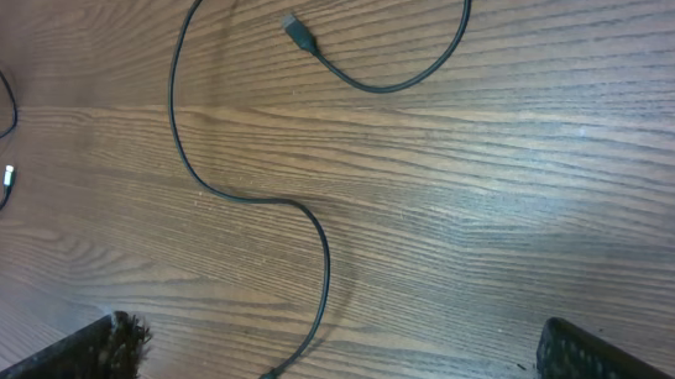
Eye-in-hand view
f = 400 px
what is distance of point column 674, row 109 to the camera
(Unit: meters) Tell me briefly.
The depth of point column 674, row 109 is 0.215 meters.
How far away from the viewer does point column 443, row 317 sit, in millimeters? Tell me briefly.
In this image, the depth of point column 443, row 317 is roughly 274 millimeters.
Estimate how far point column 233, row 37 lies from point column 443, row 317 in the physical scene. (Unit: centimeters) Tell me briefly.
Straight-line distance, point column 443, row 317 to point column 233, row 37: 30.5 centimeters.
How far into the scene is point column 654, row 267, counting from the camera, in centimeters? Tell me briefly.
Seen from the camera, point column 654, row 267 lies at a depth of 21.8 centimeters.
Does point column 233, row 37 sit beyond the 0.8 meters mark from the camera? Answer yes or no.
no
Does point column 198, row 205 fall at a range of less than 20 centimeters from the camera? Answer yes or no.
no
